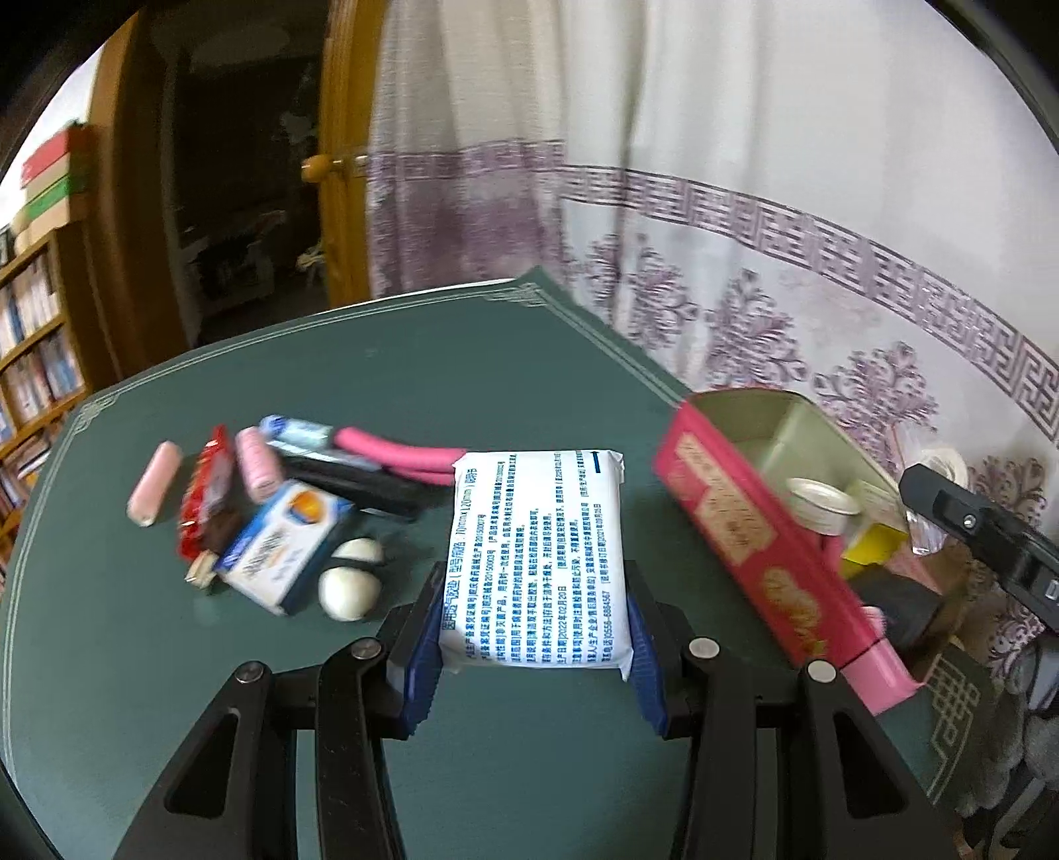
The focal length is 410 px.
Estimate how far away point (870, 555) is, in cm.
22.5
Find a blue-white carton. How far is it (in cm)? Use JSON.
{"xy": [285, 543], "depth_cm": 20.7}
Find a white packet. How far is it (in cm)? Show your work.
Position in the image: (537, 556)
Edge pixels: (448, 553), (624, 565)
Apparent size = sqrt((624 - 448)**2 + (565 - 553)**2) = 176 px
Actual size ~ 4.9 cm
Depth = focal length * actual size / apparent size = 410 * 4.9 / 176 = 11.4 cm
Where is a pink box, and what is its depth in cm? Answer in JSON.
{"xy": [762, 550], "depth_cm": 20.5}
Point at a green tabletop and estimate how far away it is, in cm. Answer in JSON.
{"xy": [411, 371], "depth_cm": 38.3}
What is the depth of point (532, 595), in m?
0.100
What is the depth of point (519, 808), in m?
0.133
